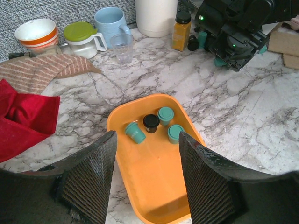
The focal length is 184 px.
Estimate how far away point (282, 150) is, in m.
0.403
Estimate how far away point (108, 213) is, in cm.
34.3
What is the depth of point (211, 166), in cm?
7.8
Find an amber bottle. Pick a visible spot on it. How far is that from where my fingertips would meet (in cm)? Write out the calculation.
Where the fingertips would meet: pixel (141, 134), depth ≈ 15.0 cm
Amber bottle: pixel (181, 30), depth ≈ 52.1 cm
Ahead = object depth - fingertip depth = 52.1 - 15.0 = 37.1 cm
Right of the fingertips ≈ 9.8 cm
Down from the fingertips ≈ -25.3 cm
Straight-line distance = √(ahead² + right² + down²) = √(37.1² + 9.8² + (-25.3)²) = 46.0 cm
